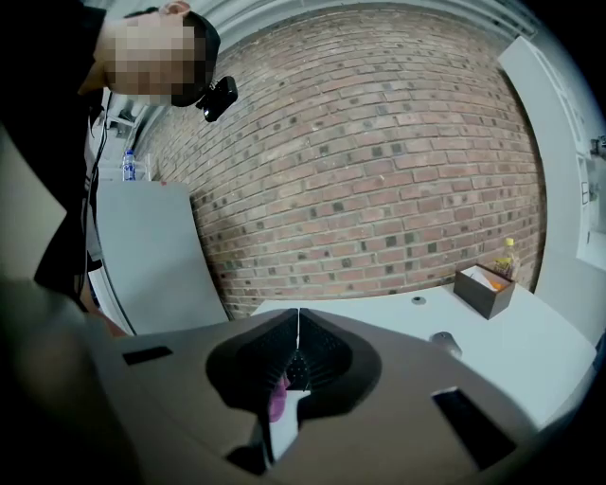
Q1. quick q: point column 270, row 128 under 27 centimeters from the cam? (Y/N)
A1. N.

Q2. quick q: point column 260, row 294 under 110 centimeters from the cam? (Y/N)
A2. Y.

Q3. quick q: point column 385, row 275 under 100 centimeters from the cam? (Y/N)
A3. Y.

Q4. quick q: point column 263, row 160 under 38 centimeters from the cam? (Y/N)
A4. N.

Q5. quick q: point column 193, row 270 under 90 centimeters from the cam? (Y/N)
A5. Y.

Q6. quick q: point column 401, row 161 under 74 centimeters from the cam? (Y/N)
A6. Y.

